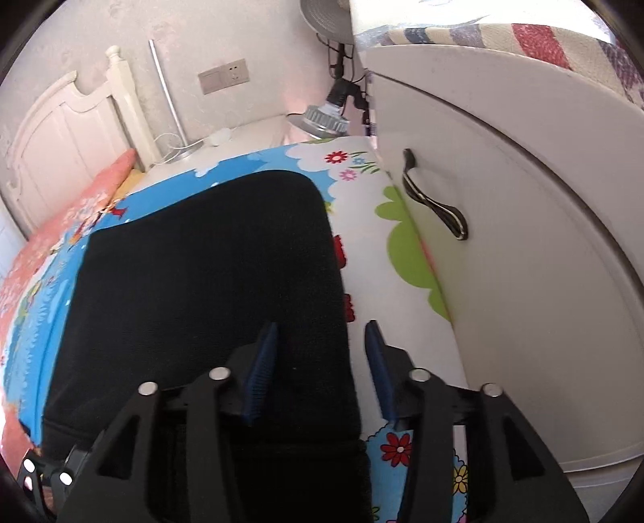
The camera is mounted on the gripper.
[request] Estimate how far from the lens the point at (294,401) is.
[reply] The point at (294,401) sits about 0.100m away.
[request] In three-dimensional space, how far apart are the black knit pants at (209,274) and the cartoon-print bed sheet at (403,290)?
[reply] Just about 0.146m.
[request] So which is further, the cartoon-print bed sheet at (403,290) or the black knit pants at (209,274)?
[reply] The cartoon-print bed sheet, I'd say.
